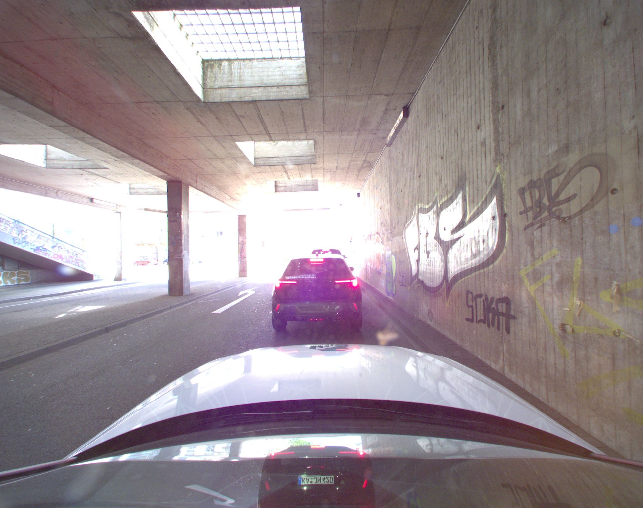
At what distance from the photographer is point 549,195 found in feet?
7.24

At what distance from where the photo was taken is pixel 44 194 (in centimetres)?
1143

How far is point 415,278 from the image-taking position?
18.0 ft

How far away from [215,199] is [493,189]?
1125 cm

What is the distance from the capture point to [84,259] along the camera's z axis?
49.3 feet

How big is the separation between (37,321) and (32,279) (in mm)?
12732

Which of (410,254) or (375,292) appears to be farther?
(375,292)

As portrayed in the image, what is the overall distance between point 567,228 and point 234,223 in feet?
162

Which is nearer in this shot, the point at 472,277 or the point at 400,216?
the point at 472,277

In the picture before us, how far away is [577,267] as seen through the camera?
6.46 ft

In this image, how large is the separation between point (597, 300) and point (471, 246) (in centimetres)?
161

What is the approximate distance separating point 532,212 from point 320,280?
3063mm

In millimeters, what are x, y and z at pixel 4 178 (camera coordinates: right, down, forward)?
(-13345, -3020, 9987)

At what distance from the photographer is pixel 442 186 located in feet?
13.6

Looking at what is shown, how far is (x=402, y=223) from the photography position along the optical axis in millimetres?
6244

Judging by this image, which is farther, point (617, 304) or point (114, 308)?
point (114, 308)

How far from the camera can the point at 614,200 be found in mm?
1709

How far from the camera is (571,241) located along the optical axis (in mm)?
2001

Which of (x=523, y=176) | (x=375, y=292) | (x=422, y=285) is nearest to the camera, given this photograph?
(x=523, y=176)

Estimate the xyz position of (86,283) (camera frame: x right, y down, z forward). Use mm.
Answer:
(-14082, 1802, 14176)

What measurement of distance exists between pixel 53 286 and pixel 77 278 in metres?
3.17

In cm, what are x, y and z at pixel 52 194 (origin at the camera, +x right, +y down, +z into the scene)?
(-1336, -282, 1176)

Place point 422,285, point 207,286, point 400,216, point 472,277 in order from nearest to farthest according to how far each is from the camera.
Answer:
point 472,277 → point 422,285 → point 400,216 → point 207,286
